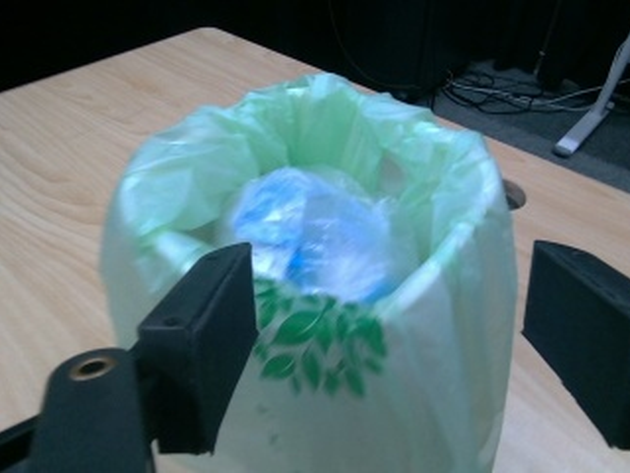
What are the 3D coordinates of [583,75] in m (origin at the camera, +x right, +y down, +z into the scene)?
(1.195, -0.714, 1.796)

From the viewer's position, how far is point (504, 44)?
1935 millimetres

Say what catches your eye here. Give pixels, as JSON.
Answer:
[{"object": "bin", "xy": [329, 274]}]

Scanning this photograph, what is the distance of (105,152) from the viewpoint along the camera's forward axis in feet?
1.500

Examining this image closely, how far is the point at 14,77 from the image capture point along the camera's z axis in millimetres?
1000

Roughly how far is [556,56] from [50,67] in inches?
74.52

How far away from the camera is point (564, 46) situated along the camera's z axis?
176.2cm

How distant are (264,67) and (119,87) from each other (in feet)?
0.609

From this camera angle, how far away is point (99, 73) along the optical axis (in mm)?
580

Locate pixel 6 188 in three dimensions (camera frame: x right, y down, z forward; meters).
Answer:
(-0.286, -0.045, 0.421)

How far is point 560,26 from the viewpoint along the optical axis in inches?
68.11

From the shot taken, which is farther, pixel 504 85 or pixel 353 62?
pixel 504 85

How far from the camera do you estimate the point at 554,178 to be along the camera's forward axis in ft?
1.351

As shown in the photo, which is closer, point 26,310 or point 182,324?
point 182,324

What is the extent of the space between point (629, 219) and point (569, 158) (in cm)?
133.7

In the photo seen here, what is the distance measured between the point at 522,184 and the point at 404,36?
131.6 cm

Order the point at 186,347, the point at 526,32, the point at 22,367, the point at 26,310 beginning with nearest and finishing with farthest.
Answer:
1. the point at 186,347
2. the point at 22,367
3. the point at 26,310
4. the point at 526,32

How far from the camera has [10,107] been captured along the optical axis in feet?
1.715
